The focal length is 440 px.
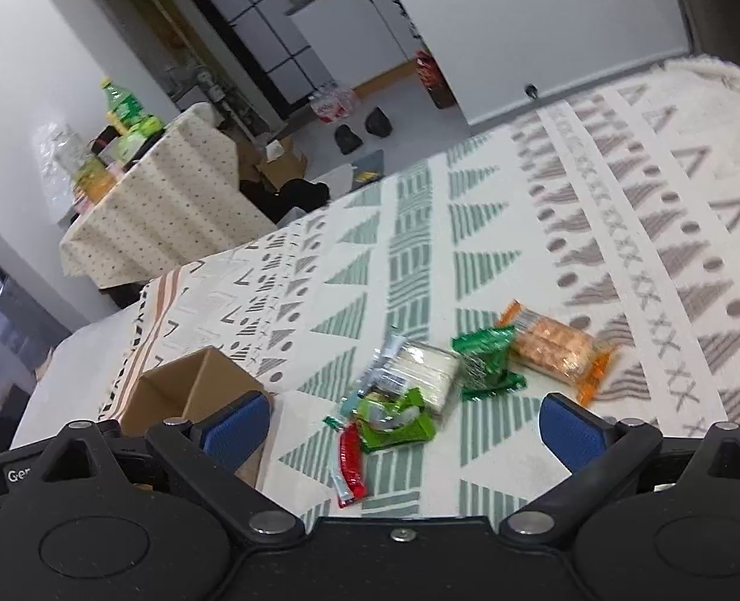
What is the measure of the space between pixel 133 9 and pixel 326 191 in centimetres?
245.5

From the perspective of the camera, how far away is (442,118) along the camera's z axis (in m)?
1.776

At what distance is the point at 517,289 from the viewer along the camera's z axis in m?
0.375

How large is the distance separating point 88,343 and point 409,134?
4.965 feet

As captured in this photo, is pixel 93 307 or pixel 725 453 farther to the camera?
pixel 93 307

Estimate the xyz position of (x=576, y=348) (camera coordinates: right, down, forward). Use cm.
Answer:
(14.1, 3.4, 27.9)

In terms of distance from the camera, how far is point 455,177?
0.551 m

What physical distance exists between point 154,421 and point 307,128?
2.615 m

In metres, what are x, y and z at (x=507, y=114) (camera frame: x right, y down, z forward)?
(0.477, -0.654, 1.401)

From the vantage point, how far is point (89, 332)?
3.660ft

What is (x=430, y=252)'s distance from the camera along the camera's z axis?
1.580 ft

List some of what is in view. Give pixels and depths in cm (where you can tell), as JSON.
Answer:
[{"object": "open cardboard box", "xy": [178, 391]}, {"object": "red stick packet", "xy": [351, 461], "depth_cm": 33.3}, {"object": "orange cracker pack", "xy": [559, 352], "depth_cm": 28.5}, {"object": "clear-wrapped white snack", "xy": [429, 370]}]

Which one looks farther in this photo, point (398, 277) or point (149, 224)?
point (149, 224)

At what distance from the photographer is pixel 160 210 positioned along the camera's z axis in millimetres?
948

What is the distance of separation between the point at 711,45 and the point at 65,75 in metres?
2.148

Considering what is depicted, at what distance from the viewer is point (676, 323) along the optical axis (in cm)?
26.0

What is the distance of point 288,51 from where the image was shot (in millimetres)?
2874

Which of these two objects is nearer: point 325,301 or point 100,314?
point 325,301
